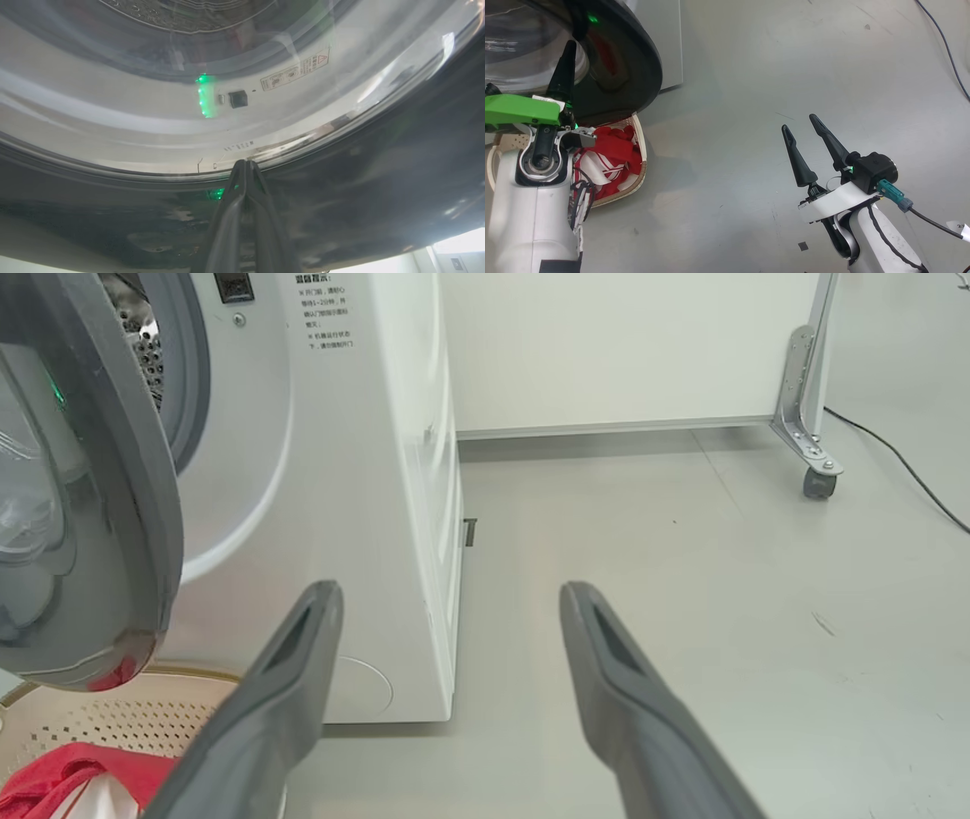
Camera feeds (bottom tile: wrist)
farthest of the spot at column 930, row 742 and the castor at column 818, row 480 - The castor at column 818, row 480.
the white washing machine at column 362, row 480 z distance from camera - 416 mm.
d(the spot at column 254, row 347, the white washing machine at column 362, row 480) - 116 mm.
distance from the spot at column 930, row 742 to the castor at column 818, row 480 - 477 mm.
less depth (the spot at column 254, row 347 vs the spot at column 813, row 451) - The spot at column 254, row 347.
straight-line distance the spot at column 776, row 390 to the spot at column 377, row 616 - 857 mm.
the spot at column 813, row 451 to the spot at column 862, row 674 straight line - 455 mm.
